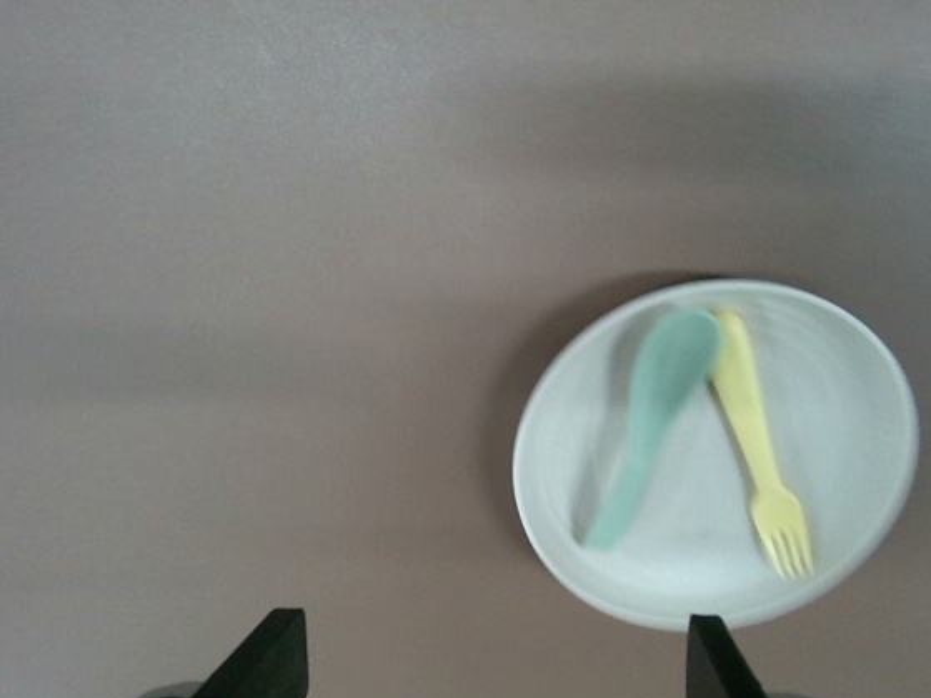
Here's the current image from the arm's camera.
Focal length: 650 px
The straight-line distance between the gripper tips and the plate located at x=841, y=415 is 0.244 meters.
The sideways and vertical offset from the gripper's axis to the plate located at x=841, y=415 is 0.167 meters right and 0.043 meters up.
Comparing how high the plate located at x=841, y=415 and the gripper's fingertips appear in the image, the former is higher.
